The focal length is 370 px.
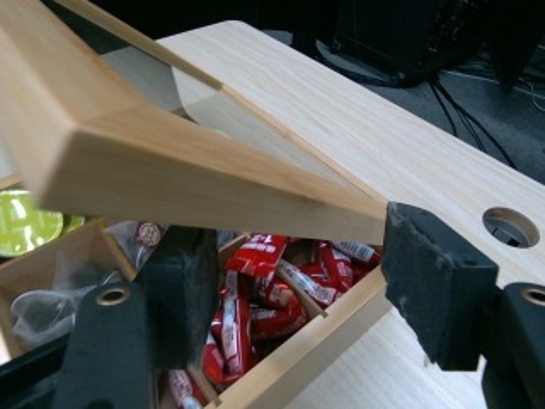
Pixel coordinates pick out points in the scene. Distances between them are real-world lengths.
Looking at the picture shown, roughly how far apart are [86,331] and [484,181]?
421 mm

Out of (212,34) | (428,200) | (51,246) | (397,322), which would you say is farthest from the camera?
(212,34)

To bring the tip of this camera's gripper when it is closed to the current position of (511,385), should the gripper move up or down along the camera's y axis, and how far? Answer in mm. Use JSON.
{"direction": "down", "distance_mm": 24}

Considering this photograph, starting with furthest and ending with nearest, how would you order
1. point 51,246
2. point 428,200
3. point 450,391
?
point 428,200 > point 450,391 > point 51,246

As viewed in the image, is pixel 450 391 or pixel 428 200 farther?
pixel 428 200

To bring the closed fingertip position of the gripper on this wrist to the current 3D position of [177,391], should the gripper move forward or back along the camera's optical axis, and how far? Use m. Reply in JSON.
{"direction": "forward", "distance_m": 0.087}

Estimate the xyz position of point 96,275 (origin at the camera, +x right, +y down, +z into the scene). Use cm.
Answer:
(-11.8, 4.7, 24.6)

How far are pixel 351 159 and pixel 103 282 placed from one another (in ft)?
0.90

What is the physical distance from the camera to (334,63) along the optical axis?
1.80 m

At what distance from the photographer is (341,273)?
237mm

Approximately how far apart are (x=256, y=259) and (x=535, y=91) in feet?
6.75

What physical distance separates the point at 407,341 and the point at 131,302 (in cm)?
25.3

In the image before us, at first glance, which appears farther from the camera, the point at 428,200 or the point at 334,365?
the point at 428,200

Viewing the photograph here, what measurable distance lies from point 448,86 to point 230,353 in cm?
189.1

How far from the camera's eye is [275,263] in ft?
0.66

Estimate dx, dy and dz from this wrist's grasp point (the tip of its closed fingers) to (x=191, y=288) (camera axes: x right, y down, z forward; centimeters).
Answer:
(-2.3, 1.0, -4.1)

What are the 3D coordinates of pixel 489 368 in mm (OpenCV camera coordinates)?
(39, 30, 67)

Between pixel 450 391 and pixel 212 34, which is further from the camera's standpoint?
pixel 212 34

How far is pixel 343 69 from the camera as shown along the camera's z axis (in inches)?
69.13

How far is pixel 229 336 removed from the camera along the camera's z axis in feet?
0.63

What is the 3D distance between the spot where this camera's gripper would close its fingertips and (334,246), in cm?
14.6

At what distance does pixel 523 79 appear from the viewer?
5.902ft

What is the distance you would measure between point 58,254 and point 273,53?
0.45 meters

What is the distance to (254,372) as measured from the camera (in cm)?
17.8

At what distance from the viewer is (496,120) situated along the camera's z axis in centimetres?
157.6

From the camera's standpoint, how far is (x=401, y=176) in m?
0.39

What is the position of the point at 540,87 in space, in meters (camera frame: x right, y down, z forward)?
(1.280, -0.557, 1.766)
